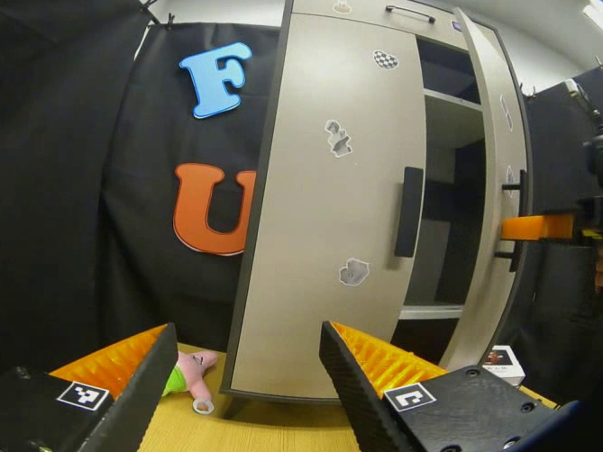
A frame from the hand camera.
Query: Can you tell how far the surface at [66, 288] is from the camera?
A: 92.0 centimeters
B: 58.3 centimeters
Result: B
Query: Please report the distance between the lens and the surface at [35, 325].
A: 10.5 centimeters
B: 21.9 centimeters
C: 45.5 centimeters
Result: C
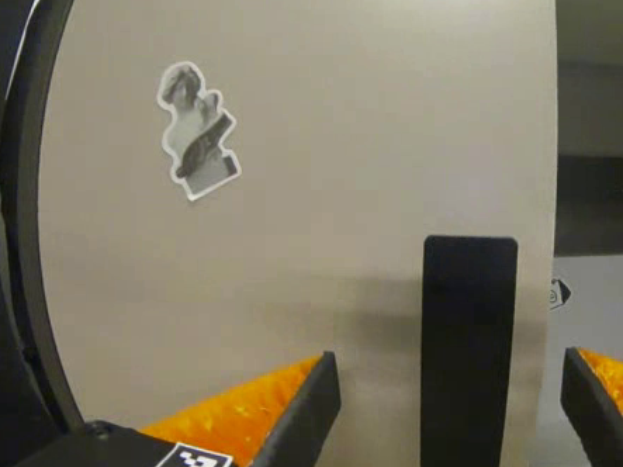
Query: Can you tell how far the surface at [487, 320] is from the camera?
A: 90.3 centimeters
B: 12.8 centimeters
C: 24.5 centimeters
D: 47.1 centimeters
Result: B
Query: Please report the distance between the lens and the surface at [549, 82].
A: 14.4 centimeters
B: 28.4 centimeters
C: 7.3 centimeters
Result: A
